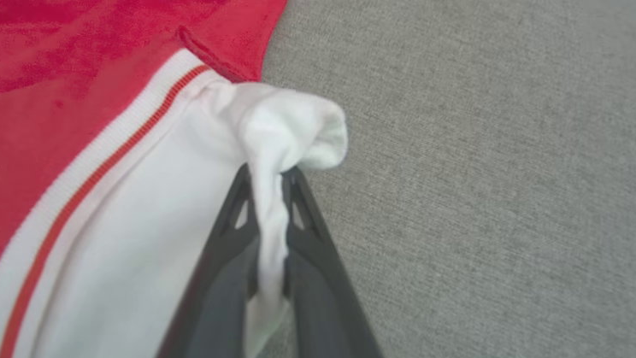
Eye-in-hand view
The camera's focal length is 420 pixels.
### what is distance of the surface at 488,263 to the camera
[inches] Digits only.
6.5

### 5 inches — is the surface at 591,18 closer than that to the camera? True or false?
False.

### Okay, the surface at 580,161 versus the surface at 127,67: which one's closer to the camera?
surface at 127,67

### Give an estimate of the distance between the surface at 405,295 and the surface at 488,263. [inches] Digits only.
1.3

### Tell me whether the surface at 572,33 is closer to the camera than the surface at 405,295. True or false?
False.

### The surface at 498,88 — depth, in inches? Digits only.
7.7

